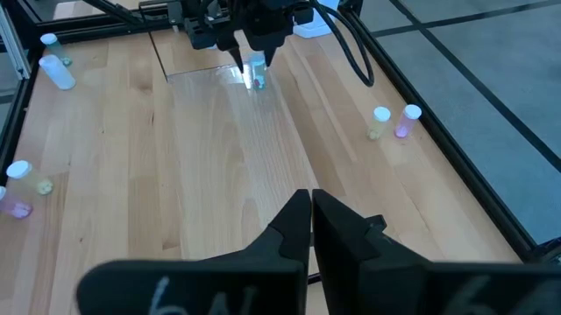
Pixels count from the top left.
Does a 0.26 meters forward stroke of the gripper carry the fingertips past the pink bottle at (412,112)? Return a boolean.
false
Which sideways direction is away from the yellowish bottle at (380,114) for the gripper, left or right?
left
Is the gripper located right or left of the pink bottle at (412,112) in the camera view?
left
